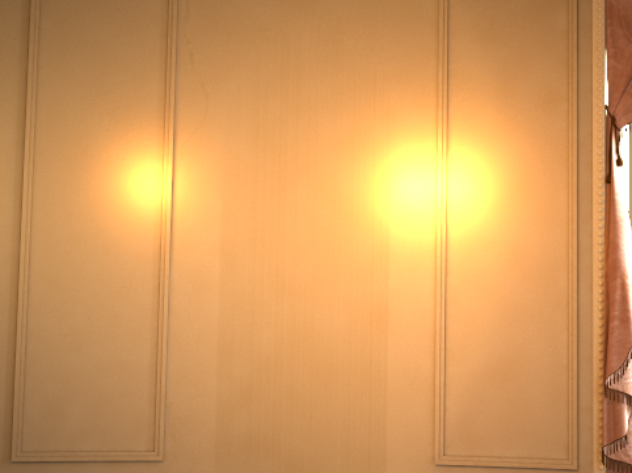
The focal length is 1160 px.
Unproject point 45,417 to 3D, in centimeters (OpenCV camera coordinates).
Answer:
(-129, 87, 563)

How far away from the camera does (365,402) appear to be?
18.7ft

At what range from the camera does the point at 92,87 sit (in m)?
5.87

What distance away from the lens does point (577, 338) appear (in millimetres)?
5383

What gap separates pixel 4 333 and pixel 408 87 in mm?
2298

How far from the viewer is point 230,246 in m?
5.86

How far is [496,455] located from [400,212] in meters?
1.28

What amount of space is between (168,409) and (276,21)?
6.66 feet

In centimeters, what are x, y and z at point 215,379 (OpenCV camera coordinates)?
(-49, 71, 578)

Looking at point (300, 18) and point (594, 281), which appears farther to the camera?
point (300, 18)

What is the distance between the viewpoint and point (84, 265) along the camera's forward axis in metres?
5.76

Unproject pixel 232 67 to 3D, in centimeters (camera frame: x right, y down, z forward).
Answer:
(-42, -86, 597)

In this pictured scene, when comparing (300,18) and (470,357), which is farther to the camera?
(300,18)

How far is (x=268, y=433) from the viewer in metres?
5.75

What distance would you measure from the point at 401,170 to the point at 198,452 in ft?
5.63

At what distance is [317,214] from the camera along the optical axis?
5.86 meters

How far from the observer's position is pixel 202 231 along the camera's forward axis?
586 cm

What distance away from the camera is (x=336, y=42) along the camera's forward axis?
596 centimetres

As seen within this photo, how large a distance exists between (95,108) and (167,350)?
1250 millimetres

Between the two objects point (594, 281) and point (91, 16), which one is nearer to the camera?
point (594, 281)

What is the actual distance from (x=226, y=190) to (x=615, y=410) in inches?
86.4
